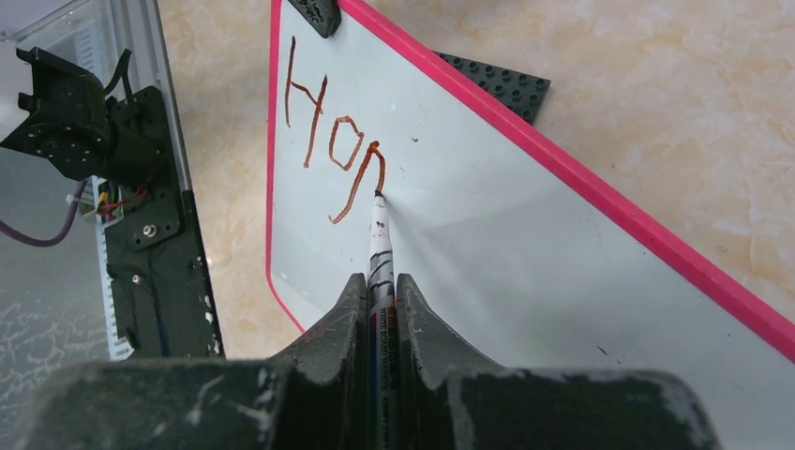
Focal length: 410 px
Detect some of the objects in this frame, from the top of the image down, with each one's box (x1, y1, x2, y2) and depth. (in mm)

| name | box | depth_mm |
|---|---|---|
| whiteboard with pink frame | [265, 0, 795, 448] | 142 |
| black studded plate | [436, 52, 551, 125] | 364 |

